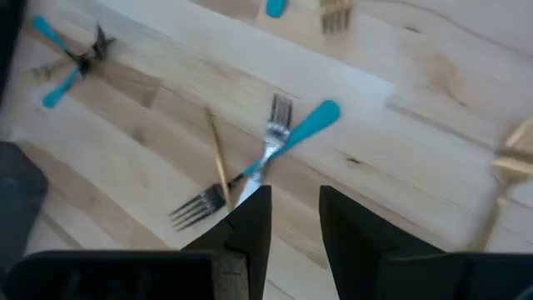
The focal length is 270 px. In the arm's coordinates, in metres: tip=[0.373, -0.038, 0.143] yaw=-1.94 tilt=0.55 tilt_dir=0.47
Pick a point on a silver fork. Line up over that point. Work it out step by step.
Silver fork: at (270, 137)
Spot straight below the gripper: (350, 171)
Error right in the picture ≈ -0.076 m
Error up in the picture ≈ 0.032 m
Picture right, in the arm's axes = (cos(yaw), sin(yaw)) = (cos(-1.94), sin(-1.94)) = (-0.361, -0.933)
Picture up, in the arm's axes = (-sin(yaw), cos(yaw)) = (0.933, -0.361)
Move = error right * picture right + error up * picture up = -0.076 * (-0.361, -0.933) + 0.032 * (0.933, -0.361) = (0.057, 0.059) m
Target = tip + move = (0.373, -0.038) + (0.057, 0.059) = (0.430, 0.021) m
Length of the move = sqrt(0.057^2 + 0.059^2) = 0.082 m
Lined up to begin with (within 0.02 m)? 0.082 >= 0.02, so no
